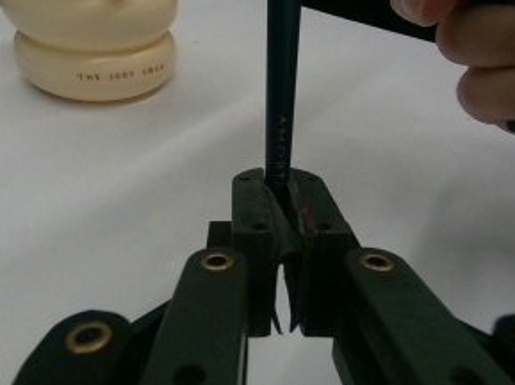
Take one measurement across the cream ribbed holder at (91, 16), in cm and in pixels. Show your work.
True size ≈ 9.1 cm
Edges: (16, 35), (170, 35)
Size in pixels = 170 − 16 = 154 px
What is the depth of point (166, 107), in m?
0.249
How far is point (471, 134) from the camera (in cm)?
27.2
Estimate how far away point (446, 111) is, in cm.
29.5
